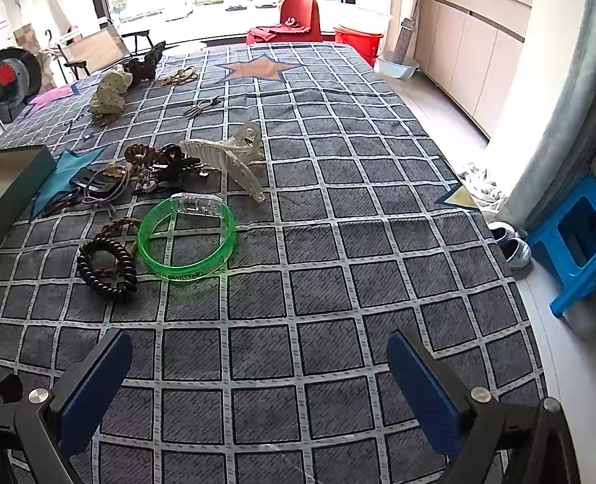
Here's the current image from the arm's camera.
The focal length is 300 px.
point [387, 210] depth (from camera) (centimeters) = 24.9
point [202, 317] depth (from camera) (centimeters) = 18.4
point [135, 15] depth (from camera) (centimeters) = 149.3
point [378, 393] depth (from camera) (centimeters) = 16.0
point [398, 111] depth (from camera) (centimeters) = 36.0
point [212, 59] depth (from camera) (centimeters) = 48.0
